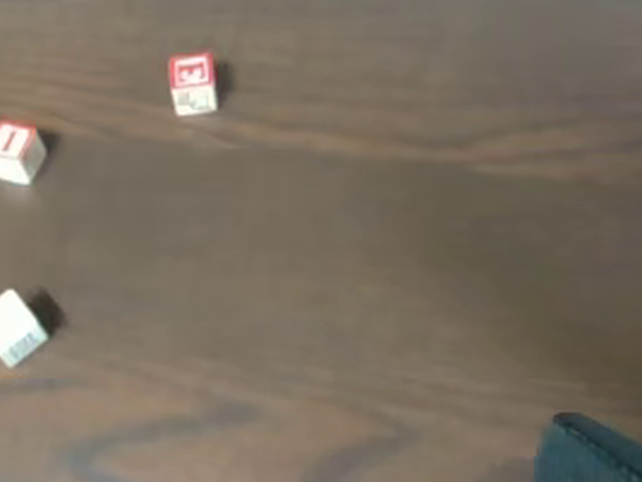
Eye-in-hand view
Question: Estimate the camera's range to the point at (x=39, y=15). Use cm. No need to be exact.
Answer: around 60 centimeters

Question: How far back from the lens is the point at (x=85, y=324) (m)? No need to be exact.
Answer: around 0.48 meters

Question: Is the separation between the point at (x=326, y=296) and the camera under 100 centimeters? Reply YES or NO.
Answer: YES

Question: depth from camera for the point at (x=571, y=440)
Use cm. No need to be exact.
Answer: around 10 centimeters

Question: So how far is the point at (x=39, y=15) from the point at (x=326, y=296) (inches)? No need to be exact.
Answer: around 13 inches

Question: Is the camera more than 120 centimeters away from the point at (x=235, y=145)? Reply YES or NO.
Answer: NO

